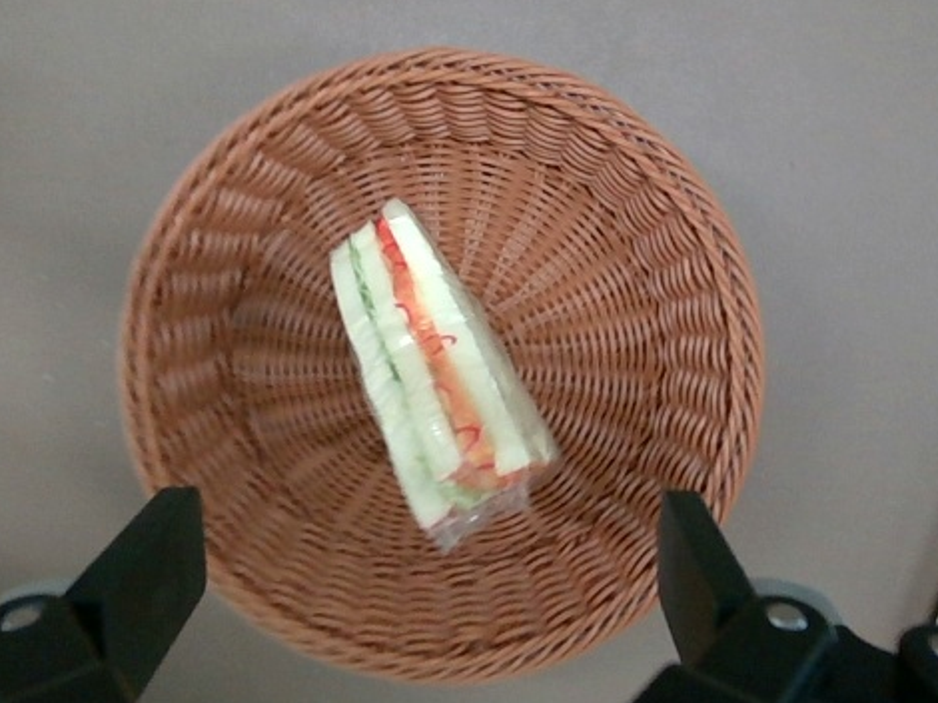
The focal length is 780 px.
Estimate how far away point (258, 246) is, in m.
0.38
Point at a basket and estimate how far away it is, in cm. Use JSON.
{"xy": [649, 246], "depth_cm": 37.8}
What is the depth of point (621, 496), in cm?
39.2
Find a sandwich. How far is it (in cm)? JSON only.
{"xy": [436, 366], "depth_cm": 30.5}
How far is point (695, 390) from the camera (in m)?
0.37
